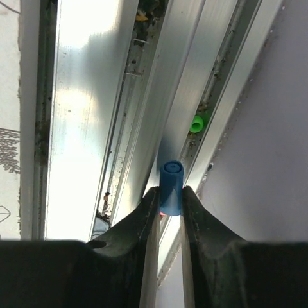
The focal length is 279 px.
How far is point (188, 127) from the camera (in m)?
0.143
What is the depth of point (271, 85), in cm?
12.0
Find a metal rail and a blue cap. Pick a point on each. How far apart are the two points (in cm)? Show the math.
Metal rail: pixel (89, 96), depth ≈ 9.4 cm
Blue cap: pixel (171, 186), depth ≈ 13.4 cm
Difference in the image plane ≈ 4.5 cm
Depth difference = 13.4 - 9.4 = 4.0 cm
Straight-line distance = √(difference in the image plane² + depth difference²) = √(4.5² + 4.0²) = 6.0 cm
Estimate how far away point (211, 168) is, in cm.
16.0
